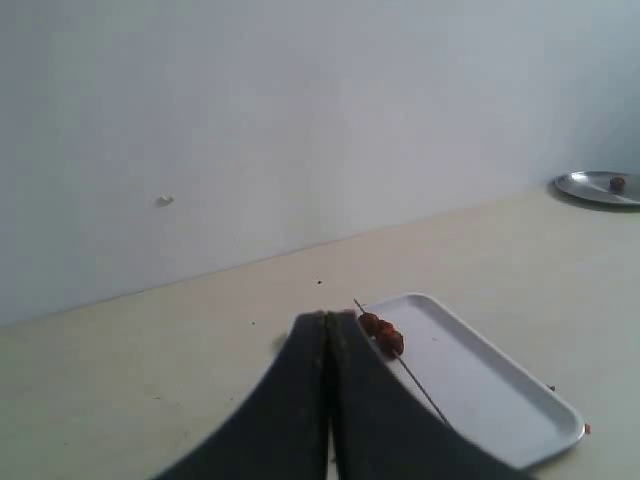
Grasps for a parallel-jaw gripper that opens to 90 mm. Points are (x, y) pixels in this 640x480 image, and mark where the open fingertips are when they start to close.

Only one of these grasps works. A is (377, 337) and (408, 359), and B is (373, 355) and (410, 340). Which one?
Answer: B

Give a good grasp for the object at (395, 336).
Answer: [[353, 345], [406, 329]]

